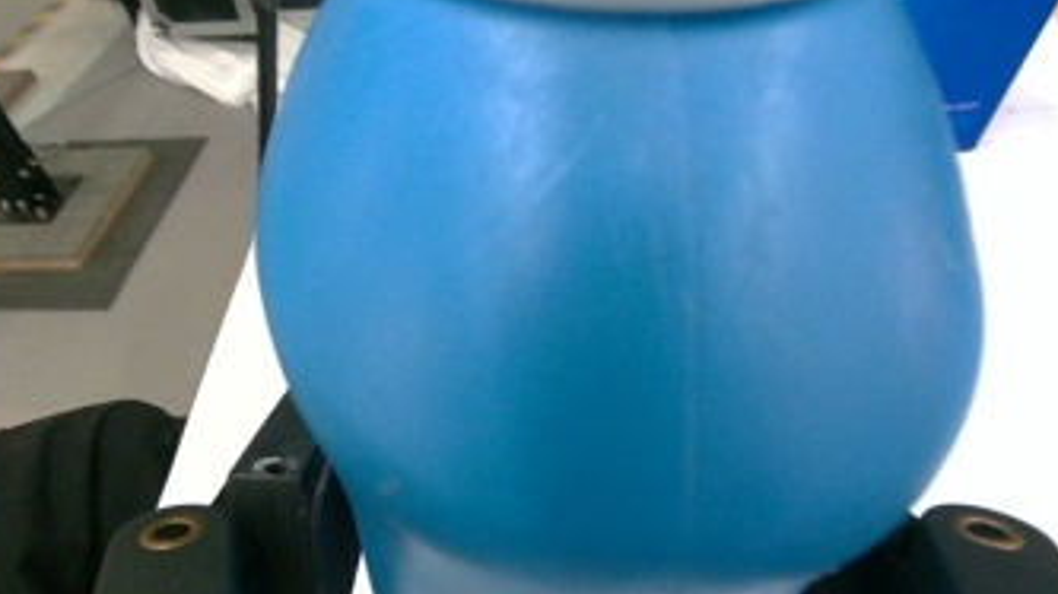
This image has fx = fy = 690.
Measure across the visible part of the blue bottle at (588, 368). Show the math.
Real size ≈ 5.8 cm
Opposite edges: (287, 368), (976, 368)
Size in pixels = 976 - 287 = 689 px
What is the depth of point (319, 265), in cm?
5.5
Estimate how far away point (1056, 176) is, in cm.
34.9
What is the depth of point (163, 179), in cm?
160.5
